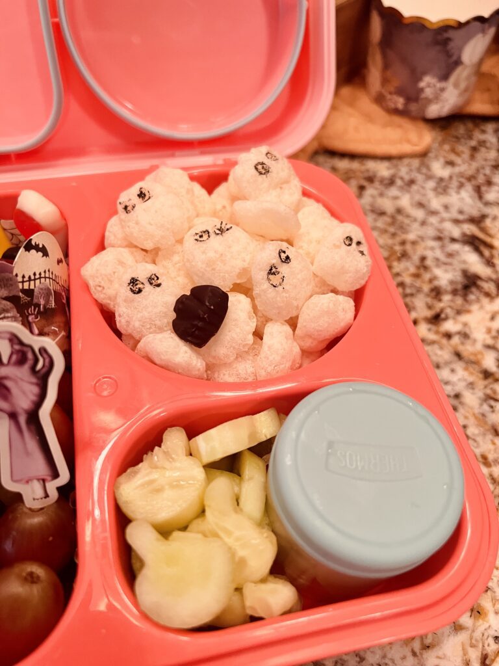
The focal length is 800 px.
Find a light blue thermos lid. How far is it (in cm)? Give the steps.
Location: (365, 480)
Opposite edges: (295, 407), (435, 551)
Apparent span = √((435 − 295)² + (551 − 407)²) = 201 px
Physical span ≈ 5.8 cm
Depth = focal length × physical span / apparent span = 800 × 5.8 / 201 = 23.1 cm
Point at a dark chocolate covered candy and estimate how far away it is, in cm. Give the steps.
Location: (200, 314)
Opposite edges: (183, 339), (217, 287)
Apparent span = √((217 − 183)² + (339 − 287)²) = 62 px
Physical span ≈ 2.0 cm
Depth = focal length × physical span / apparent span = 800 × 2.0 / 62 = 25.8 cm
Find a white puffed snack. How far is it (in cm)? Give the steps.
Location: (281, 280)
Opposite edges: (278, 241), (282, 320)
Apparent span = √((282 − 278)² + (320 − 241)²) = 79 px
Physical span ≈ 2.6 cm
Depth = focal length × physical span / apparent span = 800 × 2.6 / 79 = 26.3 cm
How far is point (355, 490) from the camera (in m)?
0.23
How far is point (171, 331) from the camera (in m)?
0.27
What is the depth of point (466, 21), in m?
0.34
